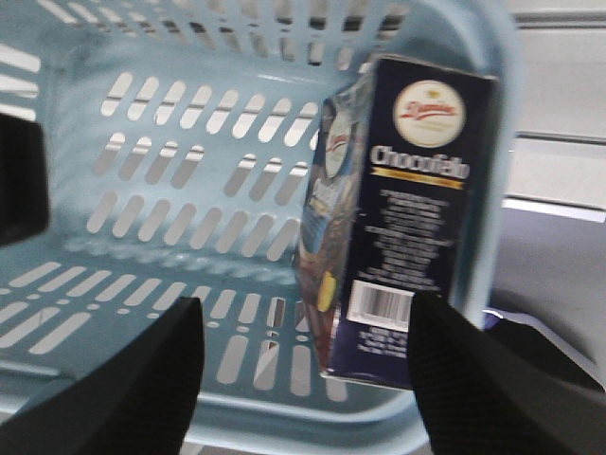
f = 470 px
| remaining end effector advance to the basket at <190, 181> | 19.9 cm |
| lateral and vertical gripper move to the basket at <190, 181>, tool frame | 7.4 cm to the left and 2.2 cm down |
